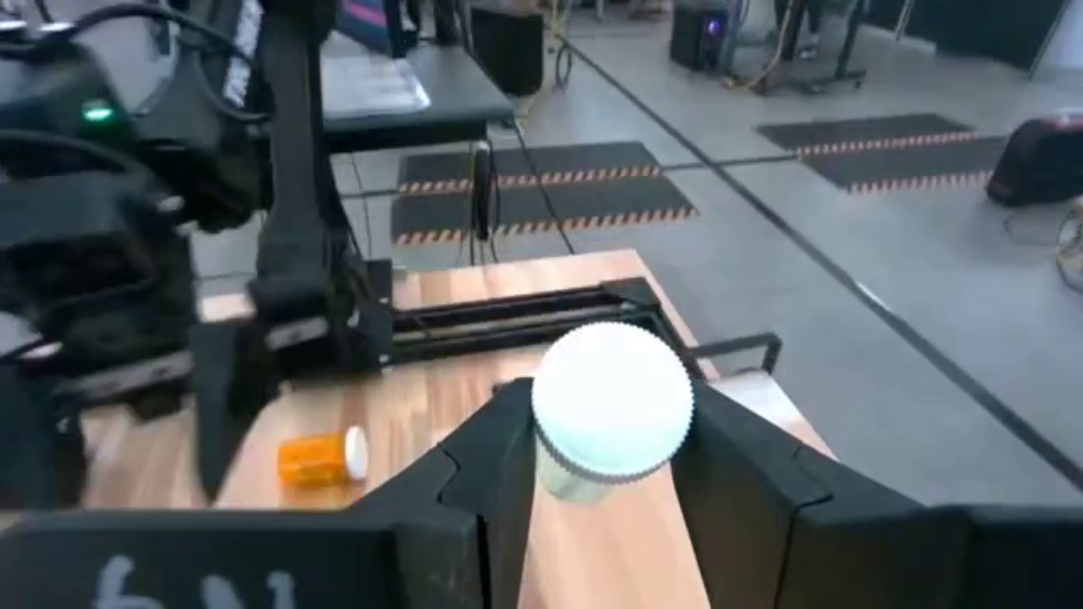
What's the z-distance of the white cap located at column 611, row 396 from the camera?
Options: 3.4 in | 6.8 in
3.4 in
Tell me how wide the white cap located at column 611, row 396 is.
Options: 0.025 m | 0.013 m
0.025 m
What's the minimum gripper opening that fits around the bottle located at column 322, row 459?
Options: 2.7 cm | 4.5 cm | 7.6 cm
4.5 cm
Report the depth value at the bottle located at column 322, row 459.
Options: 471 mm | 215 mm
471 mm
